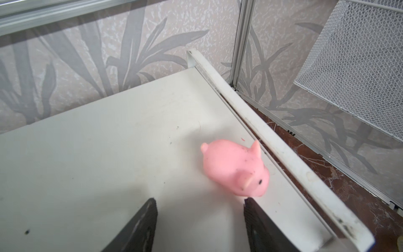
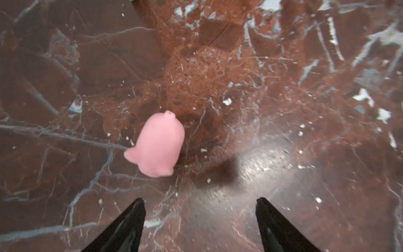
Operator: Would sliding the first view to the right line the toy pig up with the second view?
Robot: no
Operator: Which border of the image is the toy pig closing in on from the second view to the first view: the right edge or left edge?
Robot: right edge
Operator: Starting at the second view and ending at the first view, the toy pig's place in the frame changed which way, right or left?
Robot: right
